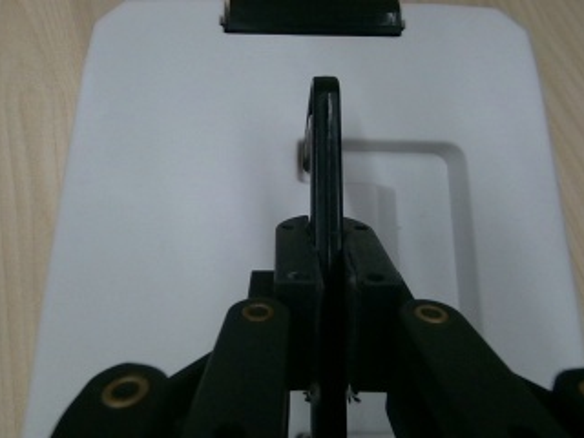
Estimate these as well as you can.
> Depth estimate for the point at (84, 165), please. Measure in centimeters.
13.5 centimeters.
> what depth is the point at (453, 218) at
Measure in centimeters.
14.1 centimeters.
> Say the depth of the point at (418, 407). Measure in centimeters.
6.2 centimeters.
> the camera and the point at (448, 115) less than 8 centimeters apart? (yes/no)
No.
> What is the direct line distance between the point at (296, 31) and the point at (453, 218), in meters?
0.086 meters.
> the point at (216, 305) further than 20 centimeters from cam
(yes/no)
No.
